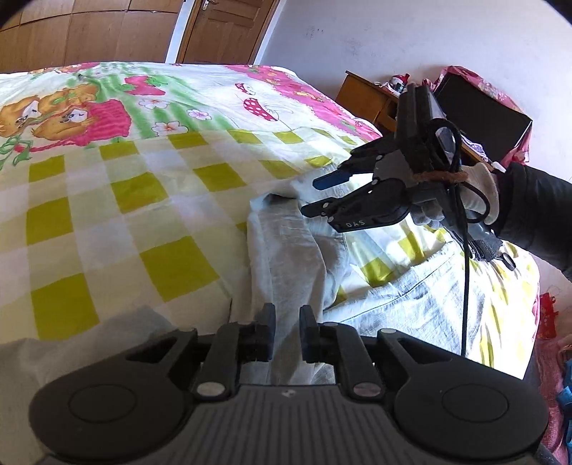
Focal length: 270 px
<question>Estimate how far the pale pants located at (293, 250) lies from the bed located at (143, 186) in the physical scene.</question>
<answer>Straight line: 7.5 inches.</answer>
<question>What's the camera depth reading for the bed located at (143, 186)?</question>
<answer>Approximately 10.7 inches.</answer>
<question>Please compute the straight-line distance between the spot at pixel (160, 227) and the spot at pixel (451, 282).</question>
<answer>Best guess: 16.5 inches.</answer>
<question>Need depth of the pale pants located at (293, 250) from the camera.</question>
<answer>Close to 9.7 inches.</answer>
